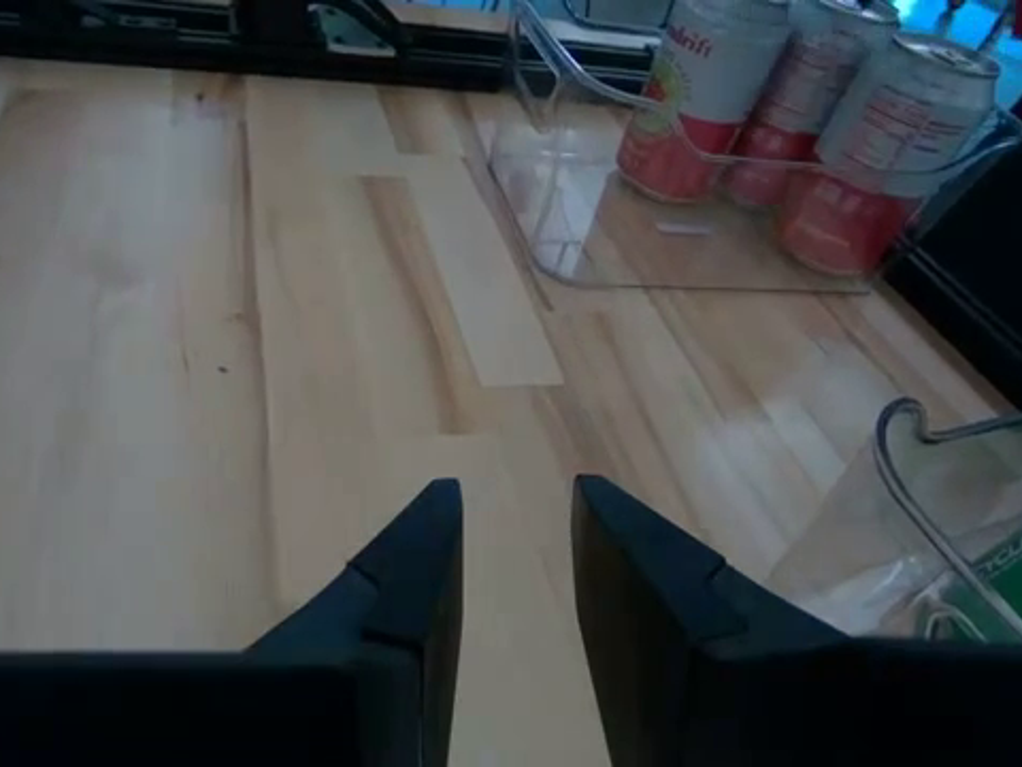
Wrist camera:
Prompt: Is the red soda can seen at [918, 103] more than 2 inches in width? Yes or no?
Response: yes

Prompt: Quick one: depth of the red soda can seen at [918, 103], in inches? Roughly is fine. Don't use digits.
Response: fourteen inches

